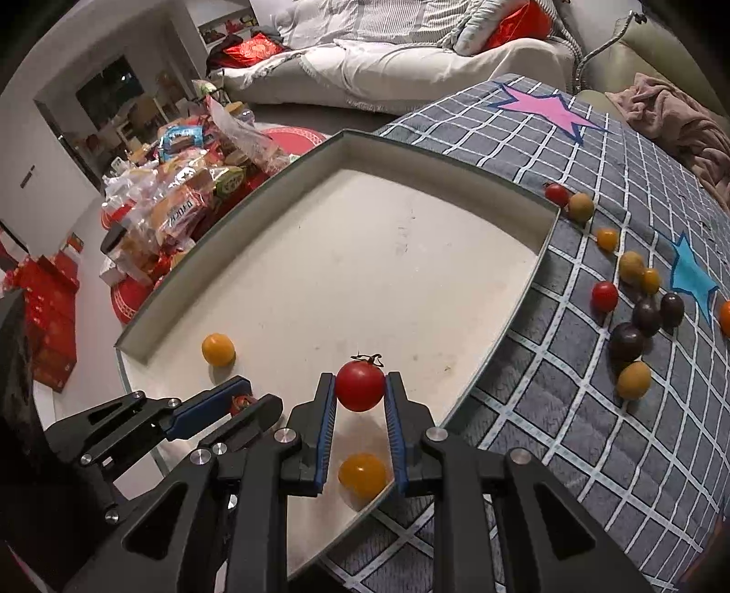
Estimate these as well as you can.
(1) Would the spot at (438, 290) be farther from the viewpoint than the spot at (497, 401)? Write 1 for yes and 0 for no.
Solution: 1
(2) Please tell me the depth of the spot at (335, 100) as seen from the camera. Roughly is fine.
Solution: Roughly 120 cm
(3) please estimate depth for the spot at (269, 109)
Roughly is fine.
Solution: Roughly 178 cm
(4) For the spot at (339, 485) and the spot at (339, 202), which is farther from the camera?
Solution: The spot at (339, 202)
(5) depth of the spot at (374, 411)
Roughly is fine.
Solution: Roughly 15 cm
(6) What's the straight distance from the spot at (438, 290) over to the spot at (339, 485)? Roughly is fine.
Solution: Roughly 13 cm
